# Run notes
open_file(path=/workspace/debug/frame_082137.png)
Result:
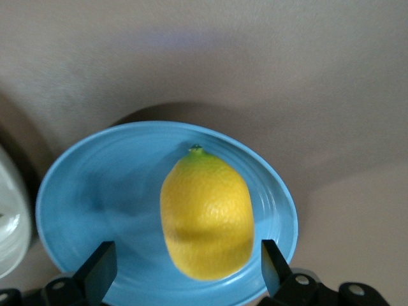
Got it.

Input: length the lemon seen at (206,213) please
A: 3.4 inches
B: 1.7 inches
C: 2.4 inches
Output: A
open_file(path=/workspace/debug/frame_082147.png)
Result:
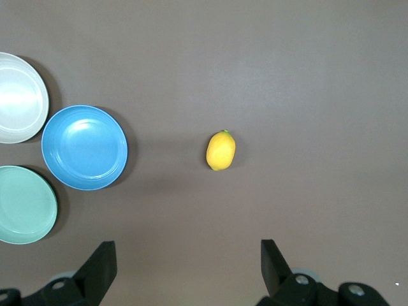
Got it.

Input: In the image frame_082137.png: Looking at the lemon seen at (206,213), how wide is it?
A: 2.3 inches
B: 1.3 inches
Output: A
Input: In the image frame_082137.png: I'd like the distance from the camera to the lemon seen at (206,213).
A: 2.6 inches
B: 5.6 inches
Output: B
